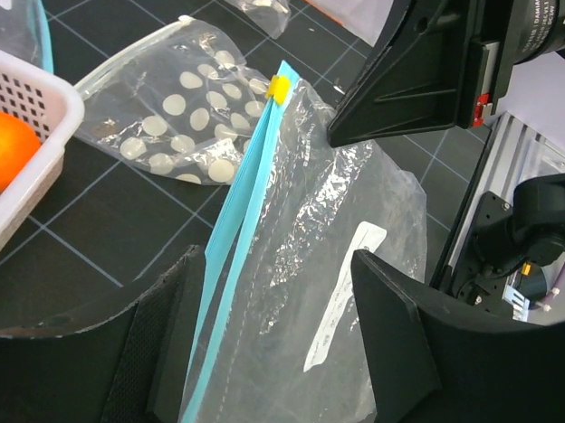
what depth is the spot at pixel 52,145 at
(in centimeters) I'd estimate 29.2 centimetres.
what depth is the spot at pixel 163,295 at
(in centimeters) I'd estimate 9.8 centimetres.
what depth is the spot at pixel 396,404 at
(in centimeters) I'd estimate 9.3 centimetres.
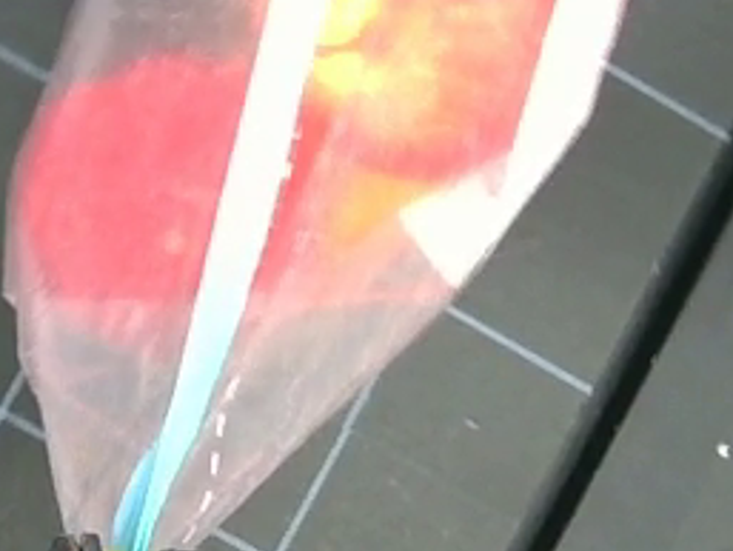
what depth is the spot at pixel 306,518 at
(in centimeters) I'd estimate 38.8 centimetres.
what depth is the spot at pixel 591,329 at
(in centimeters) I'd estimate 42.0 centimetres.
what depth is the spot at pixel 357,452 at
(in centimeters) I'd estimate 39.5 centimetres.
